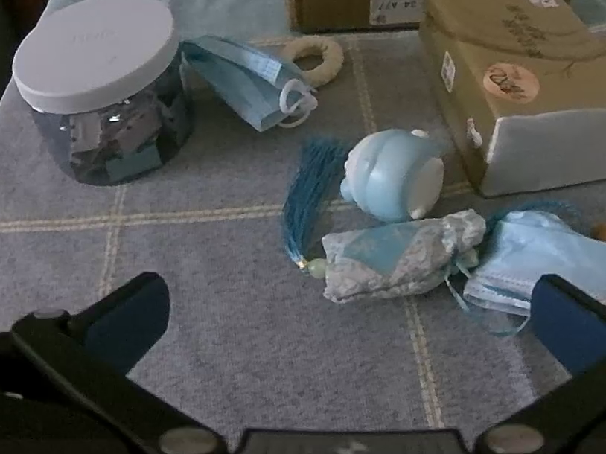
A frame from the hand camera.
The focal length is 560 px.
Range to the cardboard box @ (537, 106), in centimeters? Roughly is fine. Approximately 26 centimeters
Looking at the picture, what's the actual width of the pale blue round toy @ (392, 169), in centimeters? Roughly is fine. Approximately 5 centimeters
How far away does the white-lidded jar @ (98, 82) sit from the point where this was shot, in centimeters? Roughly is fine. Approximately 25 centimeters
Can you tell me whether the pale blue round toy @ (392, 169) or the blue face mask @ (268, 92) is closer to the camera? The pale blue round toy
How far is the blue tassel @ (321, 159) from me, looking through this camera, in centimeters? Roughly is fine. Approximately 31 centimeters
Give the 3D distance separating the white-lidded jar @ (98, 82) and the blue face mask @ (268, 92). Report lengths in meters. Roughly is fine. Approximately 0.09 meters
